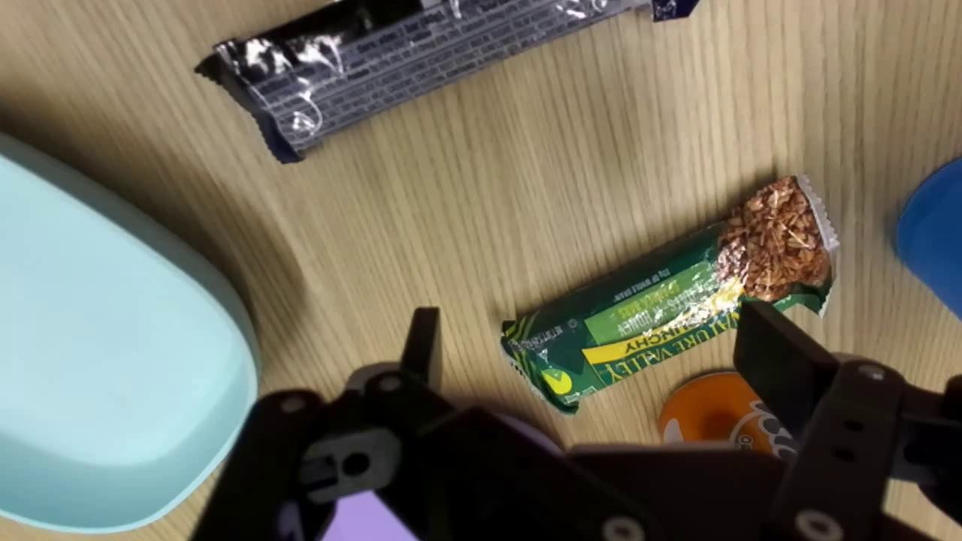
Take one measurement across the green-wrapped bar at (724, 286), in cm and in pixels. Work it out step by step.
Actual size ~ 13.1 cm
Opposite edges: (532, 386), (833, 230)
Size in pixels = sqrt((833 - 532)**2 + (386 - 230)**2) = 339 px
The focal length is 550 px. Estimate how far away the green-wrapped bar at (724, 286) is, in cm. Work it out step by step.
Depth = focal length * actual size / size in pixels = 550 * 13.1 / 339 = 21.3 cm
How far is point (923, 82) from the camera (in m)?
0.196
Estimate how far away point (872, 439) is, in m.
0.085
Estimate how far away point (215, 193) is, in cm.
21.7
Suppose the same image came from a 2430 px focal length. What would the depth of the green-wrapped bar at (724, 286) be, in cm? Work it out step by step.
Depth = focal length * actual size / size in pixels = 2430 * 13.1 / 339 = 93.9 cm
